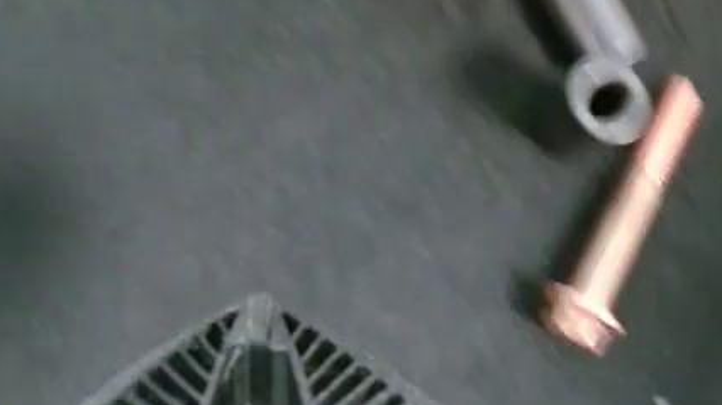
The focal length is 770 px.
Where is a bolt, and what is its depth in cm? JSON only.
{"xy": [627, 219], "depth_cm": 19.4}
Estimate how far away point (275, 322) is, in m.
0.119
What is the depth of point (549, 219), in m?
0.202
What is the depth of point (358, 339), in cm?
20.1
